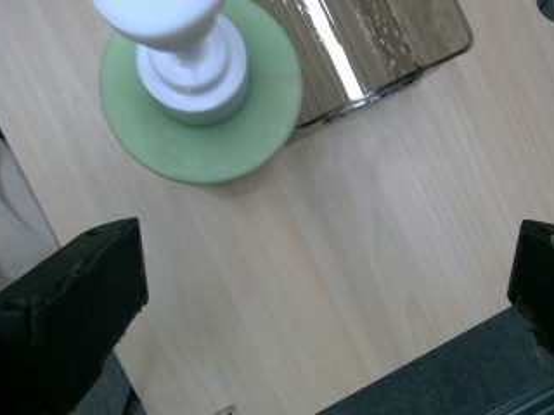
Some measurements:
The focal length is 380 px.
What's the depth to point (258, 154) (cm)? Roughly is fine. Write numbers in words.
Fifteen centimetres.
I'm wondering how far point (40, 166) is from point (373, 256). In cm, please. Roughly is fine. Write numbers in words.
Thirty centimetres.
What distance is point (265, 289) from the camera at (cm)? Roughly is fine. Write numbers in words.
Thirty-three centimetres.
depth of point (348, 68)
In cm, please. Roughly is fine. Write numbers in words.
Thirty-four centimetres.
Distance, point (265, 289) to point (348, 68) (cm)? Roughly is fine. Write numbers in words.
Twenty-one centimetres.
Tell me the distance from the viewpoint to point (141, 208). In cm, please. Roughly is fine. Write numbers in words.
Thirty-three centimetres.
